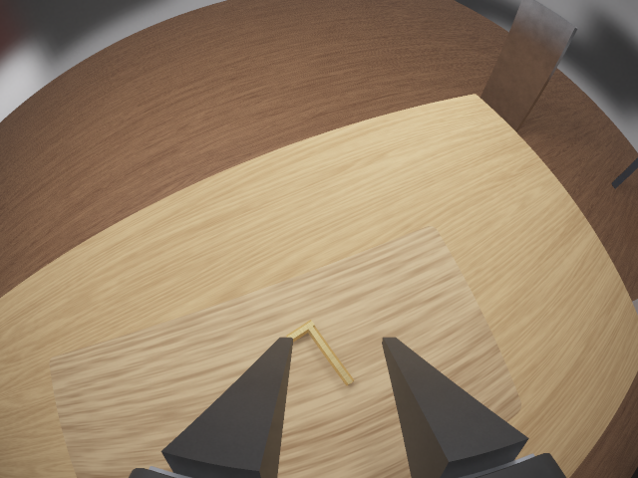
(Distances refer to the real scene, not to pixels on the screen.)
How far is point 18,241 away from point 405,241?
2.46m

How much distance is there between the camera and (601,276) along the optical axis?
297 millimetres

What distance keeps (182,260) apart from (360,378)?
0.23m

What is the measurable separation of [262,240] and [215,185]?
107 mm

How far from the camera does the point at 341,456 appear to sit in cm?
21.8

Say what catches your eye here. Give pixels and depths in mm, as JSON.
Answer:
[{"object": "hex key", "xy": [323, 349], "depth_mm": 259}]

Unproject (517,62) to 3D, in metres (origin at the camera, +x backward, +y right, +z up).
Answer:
(-1.299, 1.311, 1.167)

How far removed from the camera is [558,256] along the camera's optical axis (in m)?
0.31

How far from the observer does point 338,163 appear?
0.37 metres

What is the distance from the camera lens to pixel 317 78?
1.84m

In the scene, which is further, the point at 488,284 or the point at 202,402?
the point at 488,284

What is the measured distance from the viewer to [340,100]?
1.72 meters

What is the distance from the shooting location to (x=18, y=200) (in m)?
1.40

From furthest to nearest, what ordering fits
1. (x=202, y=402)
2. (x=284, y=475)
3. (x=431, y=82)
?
1. (x=431, y=82)
2. (x=202, y=402)
3. (x=284, y=475)

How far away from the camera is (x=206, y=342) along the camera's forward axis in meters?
0.27

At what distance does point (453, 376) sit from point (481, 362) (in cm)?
3.9

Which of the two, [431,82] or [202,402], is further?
[431,82]

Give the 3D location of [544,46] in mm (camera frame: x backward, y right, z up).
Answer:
(-1053, 1368, 1169)
